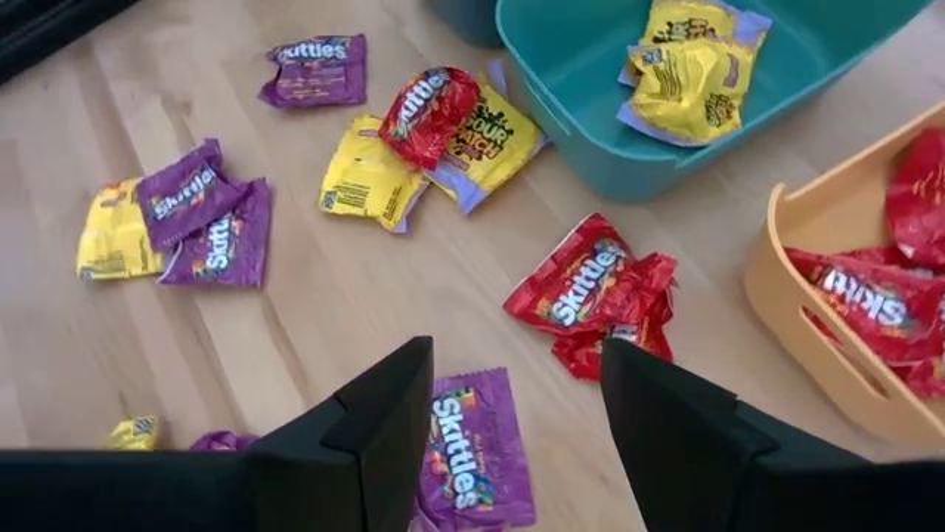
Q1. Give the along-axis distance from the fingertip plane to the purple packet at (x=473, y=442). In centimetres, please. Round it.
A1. 11

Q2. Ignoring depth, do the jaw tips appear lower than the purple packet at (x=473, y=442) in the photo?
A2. no

